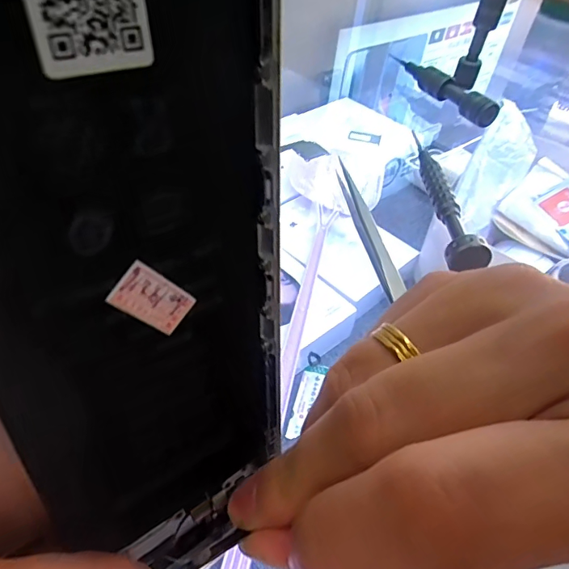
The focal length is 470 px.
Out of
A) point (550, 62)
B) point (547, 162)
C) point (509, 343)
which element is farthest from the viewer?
point (550, 62)

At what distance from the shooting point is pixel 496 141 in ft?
1.807

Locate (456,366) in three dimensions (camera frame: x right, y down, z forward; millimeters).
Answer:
(32, 15, 85)

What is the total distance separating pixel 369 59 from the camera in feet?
7.147

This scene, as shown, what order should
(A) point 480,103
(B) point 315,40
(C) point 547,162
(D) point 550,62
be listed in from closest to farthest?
(A) point 480,103 < (C) point 547,162 < (D) point 550,62 < (B) point 315,40

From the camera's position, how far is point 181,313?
0.084 meters

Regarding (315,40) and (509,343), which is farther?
(315,40)

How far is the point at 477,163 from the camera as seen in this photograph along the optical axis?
20.90 inches

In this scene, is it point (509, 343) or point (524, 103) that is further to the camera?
point (524, 103)

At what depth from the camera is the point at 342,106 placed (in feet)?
2.633

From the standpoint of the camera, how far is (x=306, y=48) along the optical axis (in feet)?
5.327

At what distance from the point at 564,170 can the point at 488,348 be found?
713 millimetres

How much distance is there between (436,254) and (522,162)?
163mm

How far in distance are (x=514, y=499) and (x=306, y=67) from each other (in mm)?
1788

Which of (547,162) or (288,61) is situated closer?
(547,162)

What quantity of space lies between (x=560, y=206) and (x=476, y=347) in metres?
0.555

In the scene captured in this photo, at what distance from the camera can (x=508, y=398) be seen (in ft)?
0.260

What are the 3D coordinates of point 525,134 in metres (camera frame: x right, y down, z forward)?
(0.298, -0.185, 0.575)

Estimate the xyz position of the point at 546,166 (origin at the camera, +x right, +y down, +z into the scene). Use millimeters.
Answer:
(367, -164, 650)

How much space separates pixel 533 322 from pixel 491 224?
1.649ft

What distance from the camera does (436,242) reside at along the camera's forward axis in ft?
1.797

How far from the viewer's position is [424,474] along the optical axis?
6.7cm

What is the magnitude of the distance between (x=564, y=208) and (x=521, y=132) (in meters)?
0.106
